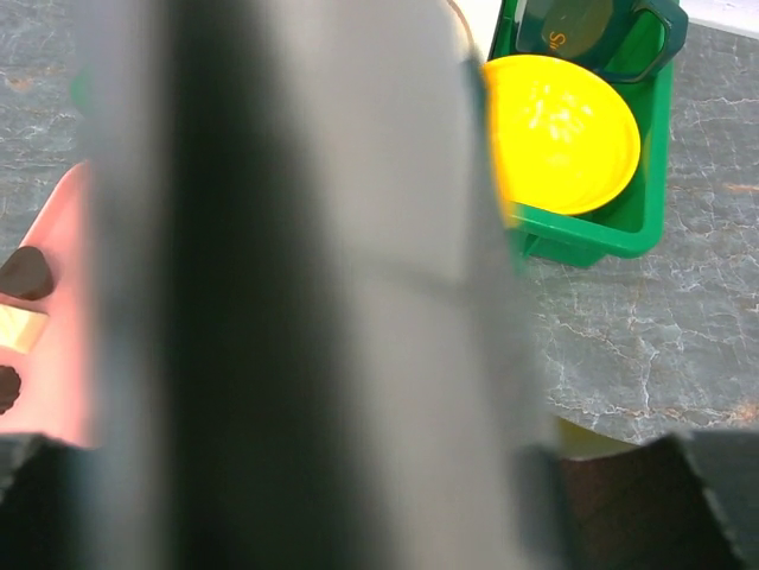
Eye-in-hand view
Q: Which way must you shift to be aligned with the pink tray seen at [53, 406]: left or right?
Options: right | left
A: left
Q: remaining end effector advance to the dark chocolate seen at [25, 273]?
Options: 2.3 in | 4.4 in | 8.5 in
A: 4.4 in
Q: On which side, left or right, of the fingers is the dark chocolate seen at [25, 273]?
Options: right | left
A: left
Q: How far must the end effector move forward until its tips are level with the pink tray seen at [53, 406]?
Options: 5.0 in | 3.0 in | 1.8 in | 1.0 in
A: 1.8 in
